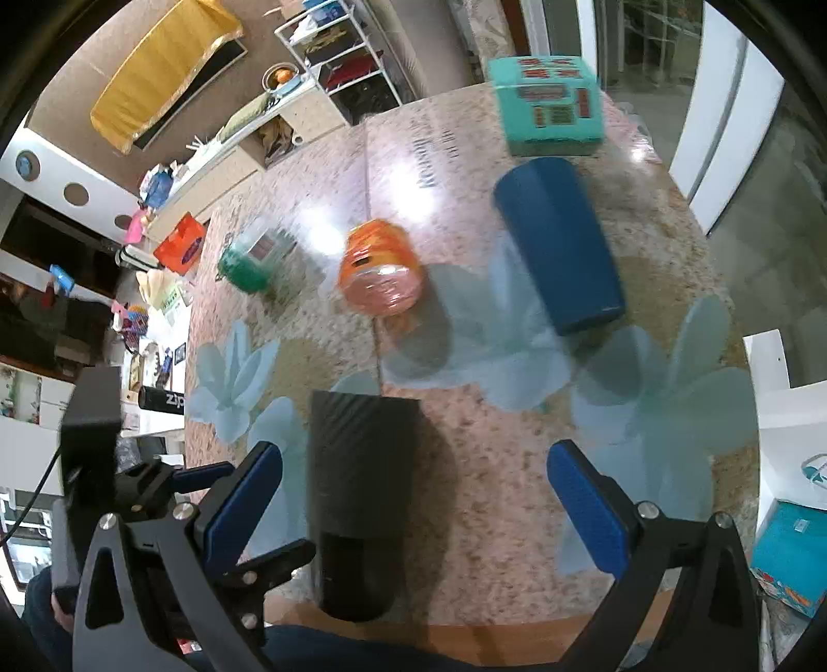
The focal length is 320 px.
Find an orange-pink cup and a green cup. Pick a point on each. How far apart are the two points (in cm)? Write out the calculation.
Orange-pink cup: pixel (380, 276), depth ≈ 21.9 cm
Green cup: pixel (248, 261), depth ≈ 28.7 cm
Gap across the image ≈ 15.4 cm
Depth gap = 28.7 − 21.9 = 6.8 cm
Straight-line distance = √(gap across the image² + depth gap²) = √(15.4² + 6.8²) = 16.8 cm
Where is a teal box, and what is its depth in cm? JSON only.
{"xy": [548, 106], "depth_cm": 18.1}
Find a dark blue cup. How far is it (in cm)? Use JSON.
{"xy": [561, 243], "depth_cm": 17.4}
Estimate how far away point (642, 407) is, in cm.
18.6
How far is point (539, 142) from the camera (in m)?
0.215
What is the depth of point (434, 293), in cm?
26.2
